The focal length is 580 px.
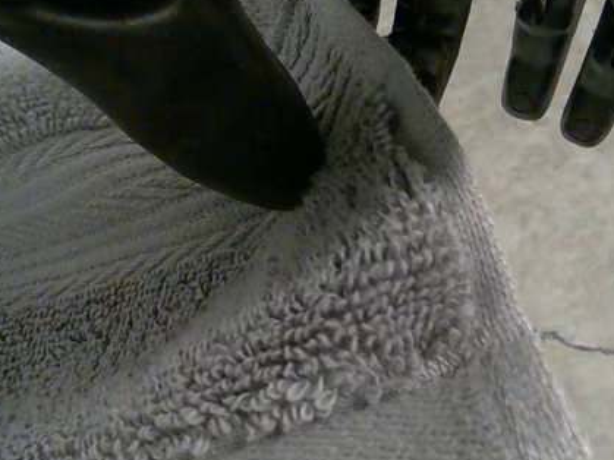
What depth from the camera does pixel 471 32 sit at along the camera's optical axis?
21.53 inches

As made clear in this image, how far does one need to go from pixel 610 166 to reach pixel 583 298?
0.117m

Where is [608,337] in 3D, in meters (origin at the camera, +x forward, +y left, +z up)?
(0.473, -0.261, -0.093)

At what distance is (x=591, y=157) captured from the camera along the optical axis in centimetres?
48.9

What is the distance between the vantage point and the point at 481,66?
0.540 meters

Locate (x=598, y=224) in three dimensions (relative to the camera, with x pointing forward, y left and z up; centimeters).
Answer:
(48.3, -25.4, 0.5)

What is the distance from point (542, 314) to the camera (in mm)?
501

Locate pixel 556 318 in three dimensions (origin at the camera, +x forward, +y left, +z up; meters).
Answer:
(0.495, -0.223, -0.079)

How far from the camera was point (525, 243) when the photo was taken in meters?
0.512

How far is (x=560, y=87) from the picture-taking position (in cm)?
50.7

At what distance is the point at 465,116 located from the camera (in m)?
0.545

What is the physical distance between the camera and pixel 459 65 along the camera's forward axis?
55.0 centimetres

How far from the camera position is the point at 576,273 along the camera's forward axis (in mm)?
489
